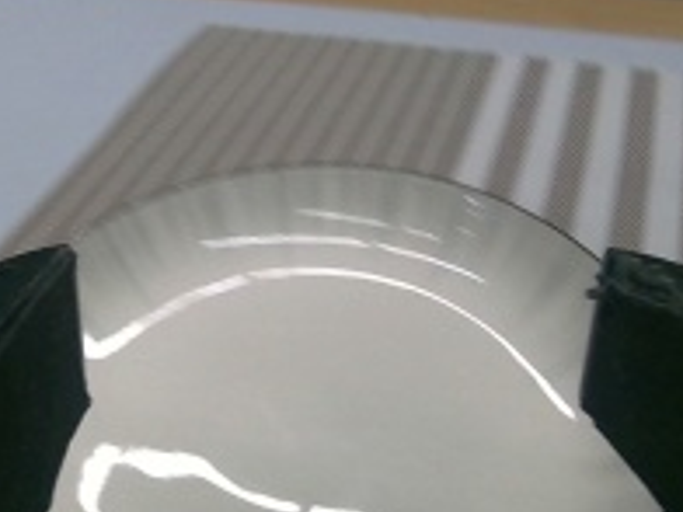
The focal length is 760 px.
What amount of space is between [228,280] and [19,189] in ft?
0.370

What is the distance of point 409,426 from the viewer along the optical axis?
20.6cm

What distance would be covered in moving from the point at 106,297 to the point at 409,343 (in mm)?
93

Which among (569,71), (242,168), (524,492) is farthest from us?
(569,71)

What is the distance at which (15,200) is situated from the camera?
0.288 m

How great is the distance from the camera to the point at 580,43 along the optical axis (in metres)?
0.355

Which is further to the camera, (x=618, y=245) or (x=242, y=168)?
(x=242, y=168)

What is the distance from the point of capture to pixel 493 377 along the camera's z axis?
0.217 meters

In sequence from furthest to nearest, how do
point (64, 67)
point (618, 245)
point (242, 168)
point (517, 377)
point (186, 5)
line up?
point (186, 5) > point (64, 67) > point (242, 168) > point (618, 245) > point (517, 377)

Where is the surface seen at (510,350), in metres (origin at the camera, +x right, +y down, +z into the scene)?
(0.048, 0.028, 0.224)

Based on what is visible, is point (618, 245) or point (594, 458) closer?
point (594, 458)

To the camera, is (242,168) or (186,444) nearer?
(186,444)

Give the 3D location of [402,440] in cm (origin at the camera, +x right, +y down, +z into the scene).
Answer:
(1.6, 5.0, 20.3)

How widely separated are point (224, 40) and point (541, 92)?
0.155 meters

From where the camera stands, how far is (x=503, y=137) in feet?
0.996

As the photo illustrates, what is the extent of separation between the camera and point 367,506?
18.9cm

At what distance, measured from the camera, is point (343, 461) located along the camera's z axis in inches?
7.84

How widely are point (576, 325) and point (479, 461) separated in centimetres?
5.2

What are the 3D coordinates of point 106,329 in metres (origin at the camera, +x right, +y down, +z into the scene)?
(-0.071, 0.022, 0.223)

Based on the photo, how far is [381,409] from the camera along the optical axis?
0.210m

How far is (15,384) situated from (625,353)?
2.88 inches

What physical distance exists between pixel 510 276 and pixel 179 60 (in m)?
0.208

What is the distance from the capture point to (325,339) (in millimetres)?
229
